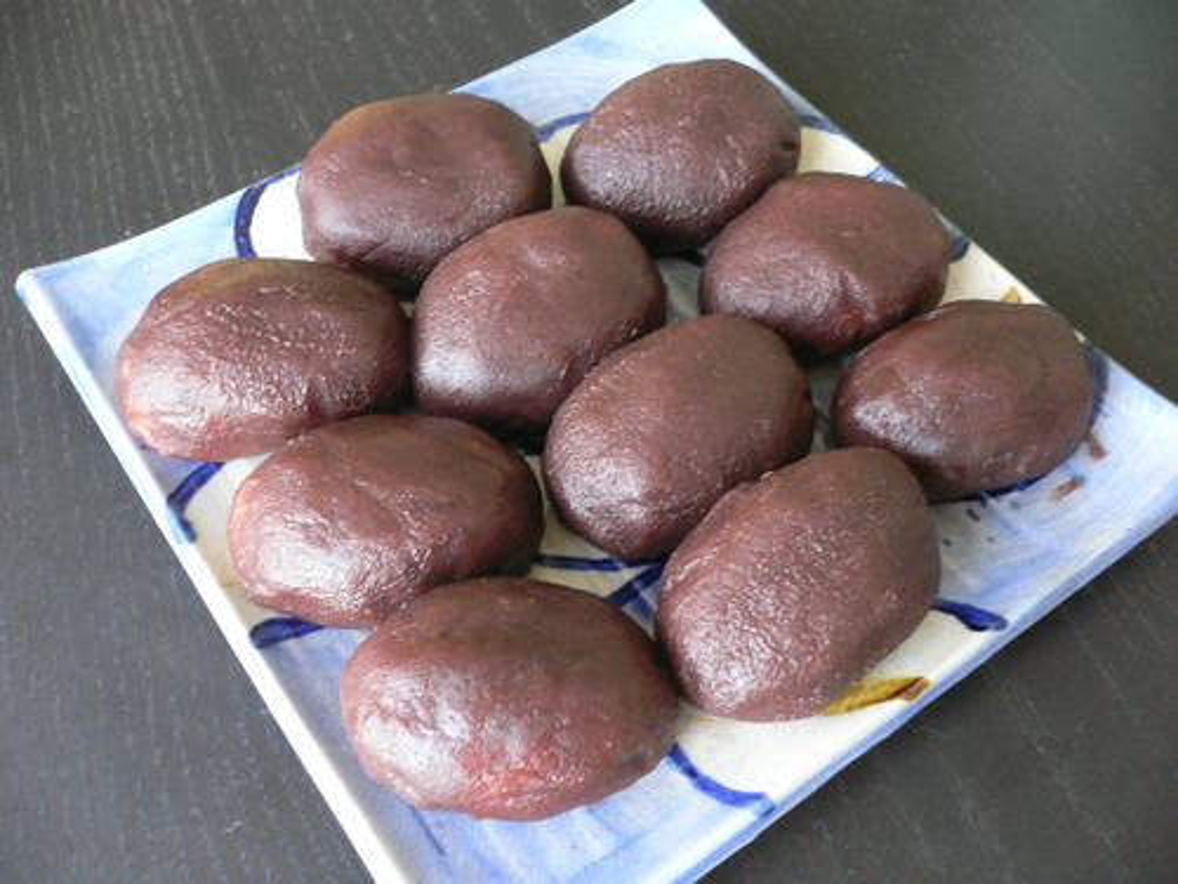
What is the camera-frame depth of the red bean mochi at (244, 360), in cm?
28.0
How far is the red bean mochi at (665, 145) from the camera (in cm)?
31.5
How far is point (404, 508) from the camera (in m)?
0.242
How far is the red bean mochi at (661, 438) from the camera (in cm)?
27.1
